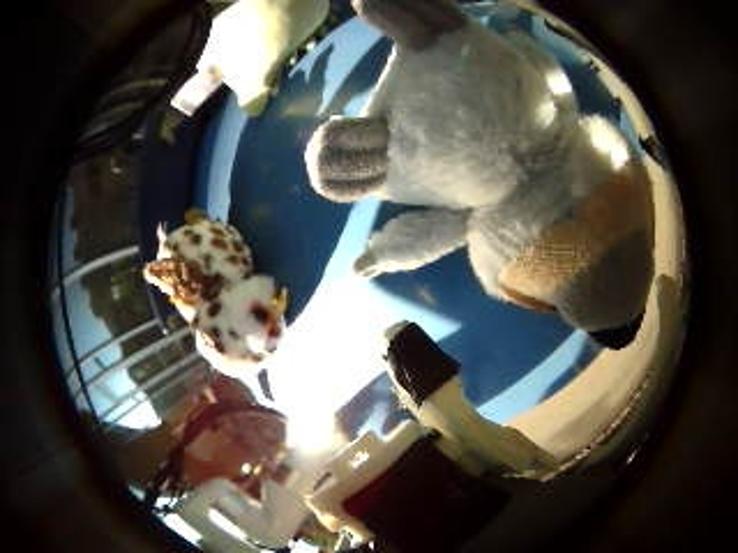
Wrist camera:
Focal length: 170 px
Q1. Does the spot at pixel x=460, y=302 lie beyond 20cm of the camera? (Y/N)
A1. N

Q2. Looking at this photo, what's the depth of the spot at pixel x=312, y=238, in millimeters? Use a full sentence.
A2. Seen from the camera, the spot at pixel x=312, y=238 lies at a depth of 124mm.

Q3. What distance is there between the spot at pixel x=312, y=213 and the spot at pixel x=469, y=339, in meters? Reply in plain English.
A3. Straight-line distance, the spot at pixel x=312, y=213 to the spot at pixel x=469, y=339: 0.140m.

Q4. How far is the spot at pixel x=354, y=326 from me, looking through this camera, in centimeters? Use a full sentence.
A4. The estimated depth of the spot at pixel x=354, y=326 from the camera is 13.4cm.

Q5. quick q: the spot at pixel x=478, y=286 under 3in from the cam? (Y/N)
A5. N

